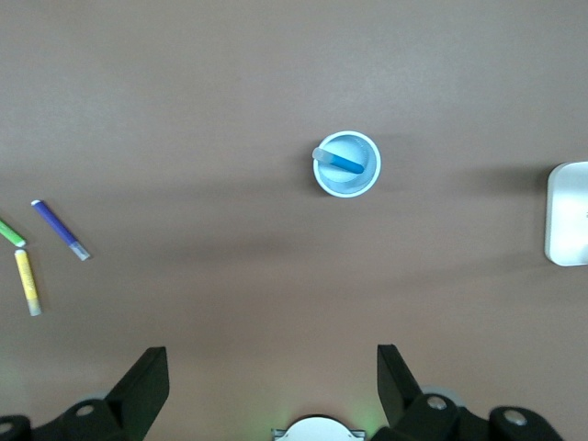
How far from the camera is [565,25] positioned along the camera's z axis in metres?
0.498

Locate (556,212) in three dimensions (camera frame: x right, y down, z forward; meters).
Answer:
(0.405, -0.014, 0.548)

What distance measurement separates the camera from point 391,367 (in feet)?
0.415

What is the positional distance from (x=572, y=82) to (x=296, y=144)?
416 mm

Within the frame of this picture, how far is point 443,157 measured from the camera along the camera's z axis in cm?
55.7

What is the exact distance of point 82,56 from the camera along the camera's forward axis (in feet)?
1.841

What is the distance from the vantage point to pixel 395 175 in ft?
1.870

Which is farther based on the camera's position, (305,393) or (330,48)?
(305,393)

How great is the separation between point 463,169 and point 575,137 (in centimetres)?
16.7

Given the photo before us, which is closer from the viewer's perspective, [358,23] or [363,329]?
[358,23]

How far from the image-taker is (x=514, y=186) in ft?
1.835

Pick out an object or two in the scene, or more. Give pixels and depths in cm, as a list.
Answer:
- pale blue cup (346, 186): 53.4 cm

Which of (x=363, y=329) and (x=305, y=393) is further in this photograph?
(x=305, y=393)

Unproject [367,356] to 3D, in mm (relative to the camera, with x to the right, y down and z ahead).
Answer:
(133, 248, 656)

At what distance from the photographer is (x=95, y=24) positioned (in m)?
0.547

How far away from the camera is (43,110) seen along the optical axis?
58.8cm

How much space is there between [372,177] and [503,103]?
0.245 metres

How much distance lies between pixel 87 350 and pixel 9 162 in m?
0.381
